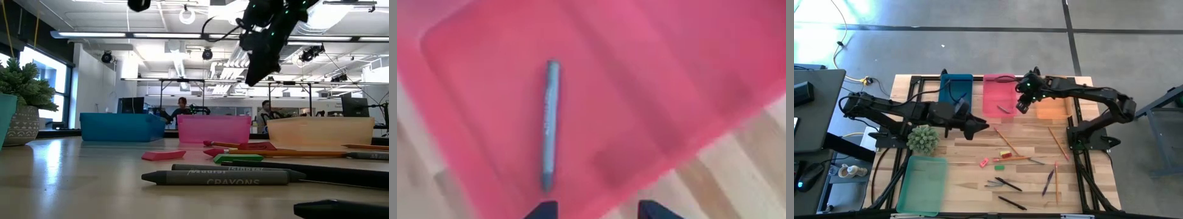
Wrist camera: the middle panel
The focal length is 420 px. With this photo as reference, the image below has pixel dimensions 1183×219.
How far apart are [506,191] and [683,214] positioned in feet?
0.370

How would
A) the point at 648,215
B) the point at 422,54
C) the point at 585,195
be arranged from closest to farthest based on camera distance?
1. the point at 648,215
2. the point at 585,195
3. the point at 422,54

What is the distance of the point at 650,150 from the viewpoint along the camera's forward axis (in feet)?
0.877

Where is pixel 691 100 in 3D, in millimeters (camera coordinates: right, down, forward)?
(65, -5, 276)

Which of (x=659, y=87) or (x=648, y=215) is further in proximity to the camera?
(x=659, y=87)

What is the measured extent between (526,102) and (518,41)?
0.043 metres

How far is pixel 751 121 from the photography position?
0.276 metres

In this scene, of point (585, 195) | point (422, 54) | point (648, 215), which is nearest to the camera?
point (648, 215)

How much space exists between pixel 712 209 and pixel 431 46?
0.706 ft

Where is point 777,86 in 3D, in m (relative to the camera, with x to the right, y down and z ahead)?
(0.119, -0.014, 0.277)

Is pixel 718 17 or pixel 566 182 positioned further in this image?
pixel 718 17

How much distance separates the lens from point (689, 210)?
0.258 metres

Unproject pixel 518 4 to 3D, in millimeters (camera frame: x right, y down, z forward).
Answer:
(-52, -72, 294)

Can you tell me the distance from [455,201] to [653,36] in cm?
17.0

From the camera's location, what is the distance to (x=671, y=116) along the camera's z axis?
0.897 ft

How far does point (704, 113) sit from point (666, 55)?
4.6 cm

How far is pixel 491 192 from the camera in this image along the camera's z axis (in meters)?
0.257

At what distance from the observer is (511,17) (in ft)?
0.956

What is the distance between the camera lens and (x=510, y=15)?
292 mm

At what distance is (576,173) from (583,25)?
0.102 m

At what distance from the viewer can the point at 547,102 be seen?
27.0 cm

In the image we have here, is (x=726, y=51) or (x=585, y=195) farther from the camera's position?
(x=726, y=51)

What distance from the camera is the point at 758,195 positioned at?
0.262m
